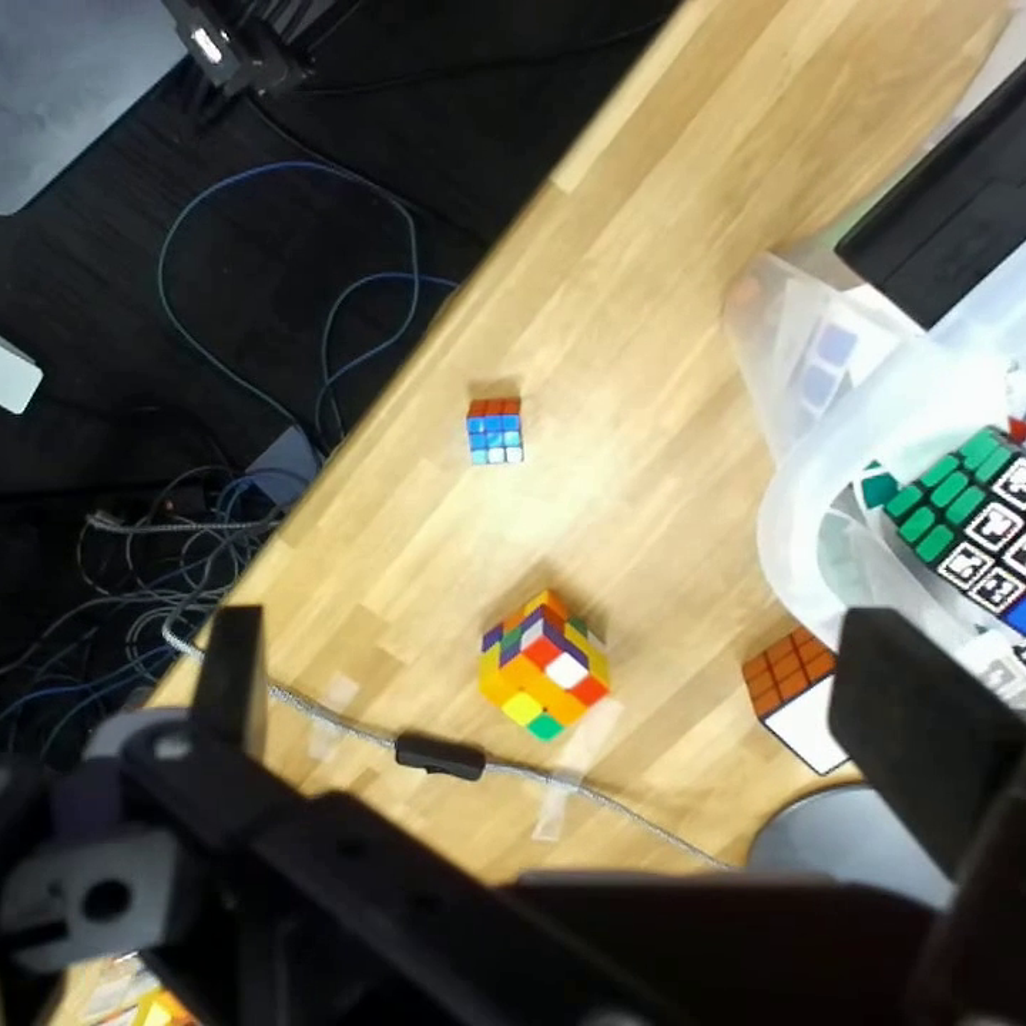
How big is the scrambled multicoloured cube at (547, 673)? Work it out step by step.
True span ~ 7.1 cm
Opposite edges: (501, 624), (583, 712)
Span in pixels = sqrt((583 - 501)**2 + (712 - 624)**2) = 120 px
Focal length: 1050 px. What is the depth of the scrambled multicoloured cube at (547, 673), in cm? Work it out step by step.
Distance = focal length * true span / span in pixels = 1050 * 7.1 / 120 = 62.1 cm
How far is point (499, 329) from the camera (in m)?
0.597
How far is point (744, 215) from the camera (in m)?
0.552
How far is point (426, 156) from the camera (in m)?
1.312
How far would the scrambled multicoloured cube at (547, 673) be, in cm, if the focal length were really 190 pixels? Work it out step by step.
Distance = focal length * true span / span in pixels = 190 * 7.1 / 120 = 11.2 cm
